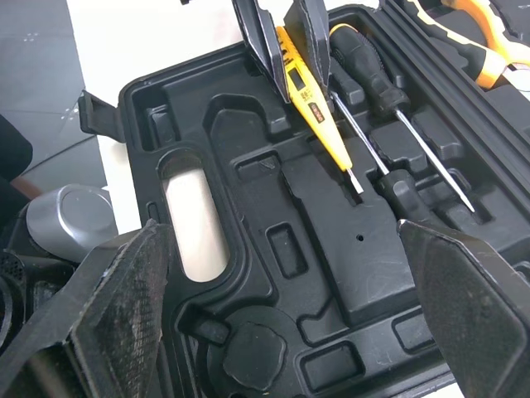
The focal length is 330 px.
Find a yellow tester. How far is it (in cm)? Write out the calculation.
Location: (306, 94)
Edges: (298, 109), (323, 96)
Apparent size = sqrt((323 - 298)**2 + (109 - 96)**2) = 28 px
True size ~ 1.6 cm
Distance = focal length * true size / apparent size = 330 * 1.6 / 28 = 18.9 cm
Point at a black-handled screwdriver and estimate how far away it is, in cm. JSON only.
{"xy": [352, 49], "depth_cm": 21.5}
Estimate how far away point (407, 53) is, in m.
0.204
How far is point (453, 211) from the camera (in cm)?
16.3
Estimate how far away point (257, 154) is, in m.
0.202
